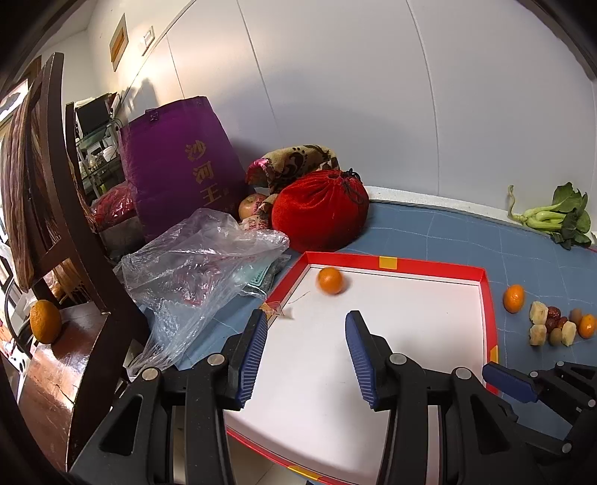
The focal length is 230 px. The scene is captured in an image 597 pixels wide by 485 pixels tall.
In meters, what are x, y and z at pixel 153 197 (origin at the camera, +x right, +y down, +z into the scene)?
(-0.296, -0.115, 0.371)

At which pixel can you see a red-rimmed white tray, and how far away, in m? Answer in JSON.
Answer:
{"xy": [428, 266], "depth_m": 0.266}

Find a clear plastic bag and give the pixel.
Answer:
(197, 269)

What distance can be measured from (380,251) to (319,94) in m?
0.365

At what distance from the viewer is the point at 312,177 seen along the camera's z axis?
1.265ft

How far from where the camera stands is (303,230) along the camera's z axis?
1.185ft

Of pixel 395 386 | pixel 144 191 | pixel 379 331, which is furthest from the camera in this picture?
pixel 144 191

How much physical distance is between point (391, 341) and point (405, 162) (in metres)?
0.369

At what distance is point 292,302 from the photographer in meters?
0.301

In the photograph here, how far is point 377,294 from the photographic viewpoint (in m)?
0.280

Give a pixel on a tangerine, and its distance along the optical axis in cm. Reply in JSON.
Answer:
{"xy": [330, 280], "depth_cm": 28.4}

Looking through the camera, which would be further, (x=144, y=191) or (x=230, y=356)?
(x=144, y=191)

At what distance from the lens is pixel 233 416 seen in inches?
7.16

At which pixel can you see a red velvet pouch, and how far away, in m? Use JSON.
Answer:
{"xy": [320, 208], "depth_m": 0.350}

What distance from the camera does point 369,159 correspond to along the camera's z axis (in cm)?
46.2

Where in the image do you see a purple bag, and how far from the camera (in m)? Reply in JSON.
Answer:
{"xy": [179, 164], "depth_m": 0.361}

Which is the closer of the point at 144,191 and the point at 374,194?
the point at 144,191

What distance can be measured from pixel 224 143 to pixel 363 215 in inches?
13.40

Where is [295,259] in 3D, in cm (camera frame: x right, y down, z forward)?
(-1.4, 0.6, 37.1)

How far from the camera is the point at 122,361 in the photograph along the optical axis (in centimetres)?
23.5

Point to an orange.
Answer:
(44, 320)

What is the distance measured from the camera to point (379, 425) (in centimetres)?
15.1

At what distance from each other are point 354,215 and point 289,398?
0.274 meters
